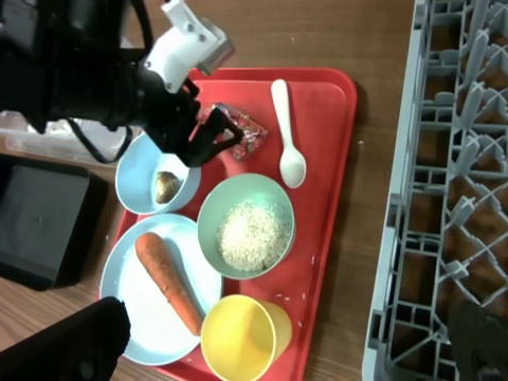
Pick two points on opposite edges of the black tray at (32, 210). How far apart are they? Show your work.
Actual size ≈ 19.1 cm
Edges: (8, 277), (48, 162)
Size in the image = √((48 − 8)² + (277 − 162)²) = 122 px
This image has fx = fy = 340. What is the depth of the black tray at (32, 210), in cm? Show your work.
Distance from the camera = focal length × actual size ÷ size in the image = 340 × 19.1 ÷ 122 = 53.2 cm
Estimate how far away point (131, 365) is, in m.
0.427
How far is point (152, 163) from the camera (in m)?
0.474
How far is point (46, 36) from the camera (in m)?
0.239
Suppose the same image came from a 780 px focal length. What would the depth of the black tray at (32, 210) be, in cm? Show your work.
Distance from the camera = focal length × actual size ÷ size in the image = 780 × 19.1 ÷ 122 = 122.1 cm
